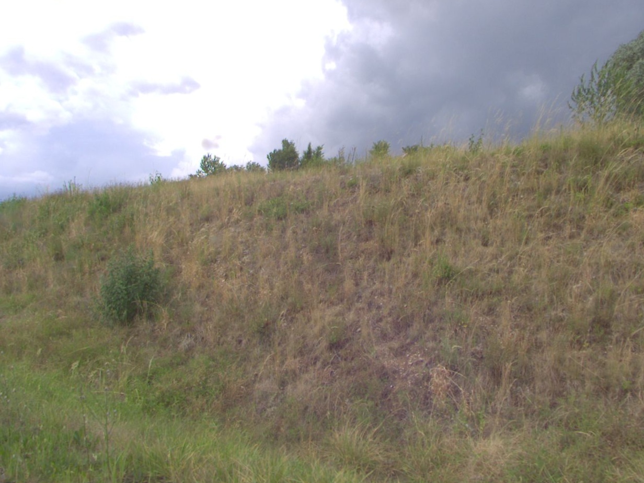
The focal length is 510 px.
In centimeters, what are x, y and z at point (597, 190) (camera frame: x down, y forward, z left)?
(-71, 728, -396)

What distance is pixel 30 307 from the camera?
10.1 meters

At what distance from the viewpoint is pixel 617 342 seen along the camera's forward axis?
5.14 metres

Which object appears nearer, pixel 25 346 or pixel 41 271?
pixel 25 346

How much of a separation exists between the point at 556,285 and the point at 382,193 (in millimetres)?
4074

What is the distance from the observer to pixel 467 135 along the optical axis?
10.7m

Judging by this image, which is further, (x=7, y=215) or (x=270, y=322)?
(x=7, y=215)

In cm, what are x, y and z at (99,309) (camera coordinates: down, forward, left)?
(119, 950, 407)

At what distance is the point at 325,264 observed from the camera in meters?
8.09

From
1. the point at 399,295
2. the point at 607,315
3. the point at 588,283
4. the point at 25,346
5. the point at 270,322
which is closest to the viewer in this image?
the point at 607,315

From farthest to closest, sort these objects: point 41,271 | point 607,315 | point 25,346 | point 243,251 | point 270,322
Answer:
1. point 41,271
2. point 243,251
3. point 25,346
4. point 270,322
5. point 607,315

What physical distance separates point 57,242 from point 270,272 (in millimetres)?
7018

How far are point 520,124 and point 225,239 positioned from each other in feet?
19.4

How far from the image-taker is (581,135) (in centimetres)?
896

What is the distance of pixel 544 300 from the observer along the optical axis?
5899 millimetres

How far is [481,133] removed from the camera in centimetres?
1135

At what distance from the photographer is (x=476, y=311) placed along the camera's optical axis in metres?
6.18

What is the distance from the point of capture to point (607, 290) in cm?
560

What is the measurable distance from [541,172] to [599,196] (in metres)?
1.58

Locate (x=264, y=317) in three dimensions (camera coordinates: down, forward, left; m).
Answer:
(1.07, 7.50, 0.84)

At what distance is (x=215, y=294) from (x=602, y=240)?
581cm

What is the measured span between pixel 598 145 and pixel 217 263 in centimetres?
681

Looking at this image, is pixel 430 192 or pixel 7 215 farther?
pixel 7 215
